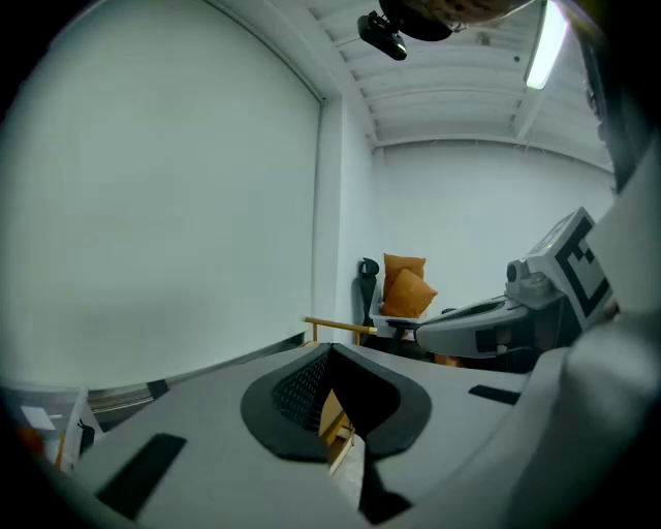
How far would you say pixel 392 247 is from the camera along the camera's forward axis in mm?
1797

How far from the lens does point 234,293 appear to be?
59.6cm

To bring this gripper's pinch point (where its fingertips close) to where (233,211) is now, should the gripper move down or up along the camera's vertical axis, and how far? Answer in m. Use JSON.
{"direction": "up", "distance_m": 0.290}

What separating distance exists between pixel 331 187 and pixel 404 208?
116.0 cm

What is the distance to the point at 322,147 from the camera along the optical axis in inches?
41.19

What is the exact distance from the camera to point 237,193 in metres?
0.576

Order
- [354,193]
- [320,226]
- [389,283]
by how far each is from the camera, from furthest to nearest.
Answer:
[389,283]
[354,193]
[320,226]

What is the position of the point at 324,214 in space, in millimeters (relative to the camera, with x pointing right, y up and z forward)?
(-34, 365, 1033)

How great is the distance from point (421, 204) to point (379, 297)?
4.018 feet

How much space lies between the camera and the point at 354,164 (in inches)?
47.55

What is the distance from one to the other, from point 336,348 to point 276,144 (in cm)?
101.9

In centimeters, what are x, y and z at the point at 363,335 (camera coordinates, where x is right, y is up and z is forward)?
(28.3, -57.7, 125.3)

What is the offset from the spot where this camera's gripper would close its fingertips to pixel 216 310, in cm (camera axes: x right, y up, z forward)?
(-45.3, -11.5, 41.5)

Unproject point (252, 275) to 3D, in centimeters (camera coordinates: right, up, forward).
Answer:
(-35.2, -3.5, 66.9)

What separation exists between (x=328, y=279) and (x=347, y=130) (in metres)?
1.248

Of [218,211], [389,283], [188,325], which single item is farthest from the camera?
[389,283]

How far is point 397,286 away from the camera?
123.2 centimetres

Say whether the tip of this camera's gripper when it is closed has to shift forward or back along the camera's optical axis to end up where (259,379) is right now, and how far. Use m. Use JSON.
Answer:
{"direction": "back", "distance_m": 0.050}

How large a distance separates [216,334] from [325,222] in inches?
34.61

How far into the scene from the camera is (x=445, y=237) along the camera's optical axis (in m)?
1.524

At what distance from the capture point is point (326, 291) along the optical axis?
1024 millimetres

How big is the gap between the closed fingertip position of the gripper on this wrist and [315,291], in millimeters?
965

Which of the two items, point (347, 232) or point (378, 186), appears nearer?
point (347, 232)

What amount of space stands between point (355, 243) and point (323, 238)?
36.6cm

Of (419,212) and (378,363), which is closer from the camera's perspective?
(378,363)

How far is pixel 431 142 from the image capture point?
1.526m

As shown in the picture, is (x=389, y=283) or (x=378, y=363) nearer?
(x=378, y=363)
